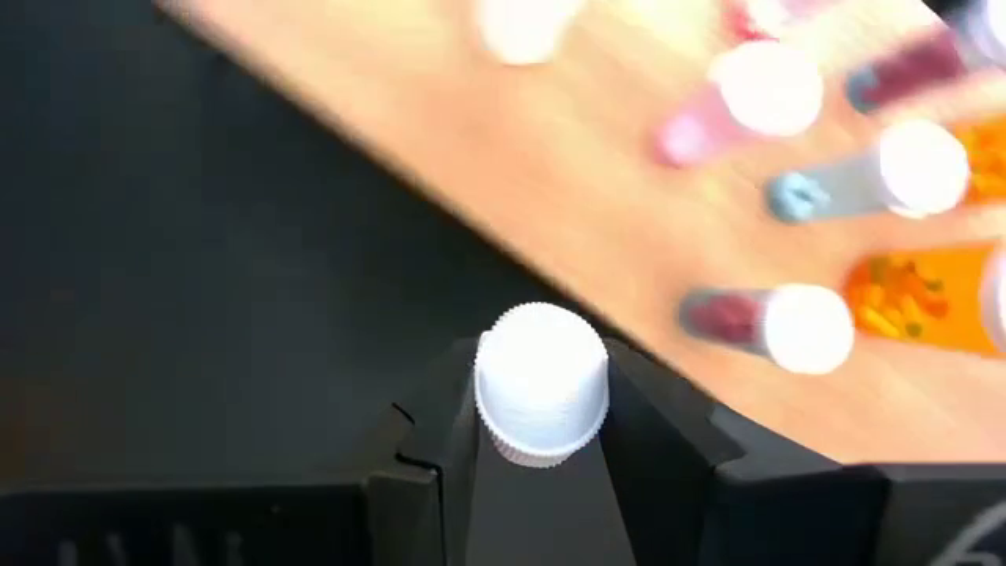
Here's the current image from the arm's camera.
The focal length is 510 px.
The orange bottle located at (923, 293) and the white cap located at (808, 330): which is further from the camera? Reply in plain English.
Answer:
Between the orange bottle located at (923, 293) and the white cap located at (808, 330), the one lying at greater depth is the orange bottle.
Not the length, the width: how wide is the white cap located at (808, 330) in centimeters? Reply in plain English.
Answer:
The estimated width of the white cap located at (808, 330) is 2.7 centimetres.
